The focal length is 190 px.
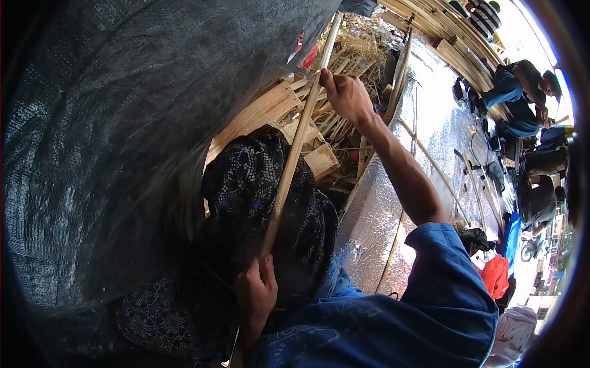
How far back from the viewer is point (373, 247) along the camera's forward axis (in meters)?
0.521

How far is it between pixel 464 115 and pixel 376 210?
0.928m

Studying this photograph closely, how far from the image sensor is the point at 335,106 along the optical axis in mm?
312

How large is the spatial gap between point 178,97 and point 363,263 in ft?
1.951

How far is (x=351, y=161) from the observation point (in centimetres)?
108.0

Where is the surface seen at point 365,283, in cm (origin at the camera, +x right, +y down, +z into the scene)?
(22.9, 32.2, 50.0)

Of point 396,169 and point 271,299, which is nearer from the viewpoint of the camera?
point 271,299

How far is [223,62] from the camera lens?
0.165m

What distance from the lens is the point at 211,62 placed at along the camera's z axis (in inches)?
5.82

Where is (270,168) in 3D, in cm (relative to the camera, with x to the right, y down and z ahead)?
(-3.2, -1.9, 28.2)

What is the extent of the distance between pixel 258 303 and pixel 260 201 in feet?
0.555

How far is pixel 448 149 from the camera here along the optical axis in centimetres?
62.8

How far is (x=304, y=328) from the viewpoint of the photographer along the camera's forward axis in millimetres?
233

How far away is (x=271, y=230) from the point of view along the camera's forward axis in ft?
0.985

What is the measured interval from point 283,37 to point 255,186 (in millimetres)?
245

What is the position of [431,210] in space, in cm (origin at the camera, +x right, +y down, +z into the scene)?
(25.1, 5.3, 27.2)

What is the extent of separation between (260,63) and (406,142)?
0.595 m

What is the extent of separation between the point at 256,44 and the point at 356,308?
1.303ft

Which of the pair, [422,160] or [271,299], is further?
[422,160]

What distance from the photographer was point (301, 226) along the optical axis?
28.7cm

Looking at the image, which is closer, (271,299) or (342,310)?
(342,310)

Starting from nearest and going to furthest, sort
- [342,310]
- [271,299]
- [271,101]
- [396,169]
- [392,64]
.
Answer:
[342,310]
[271,299]
[396,169]
[271,101]
[392,64]

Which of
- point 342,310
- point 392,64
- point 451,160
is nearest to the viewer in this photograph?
point 342,310
